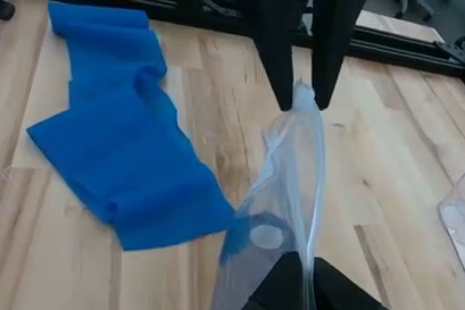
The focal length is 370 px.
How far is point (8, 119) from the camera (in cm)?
32.6
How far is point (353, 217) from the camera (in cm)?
38.6
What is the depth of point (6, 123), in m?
0.323
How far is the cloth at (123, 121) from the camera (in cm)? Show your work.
Real span ≈ 12.9 cm
Edge pixels: (46, 156), (171, 101)
Span in pixels = √((171 - 46)² + (156 - 101)²) = 137 px
Depth = focal length × real span / span in pixels = 370 × 12.9 / 137 = 34.8 cm
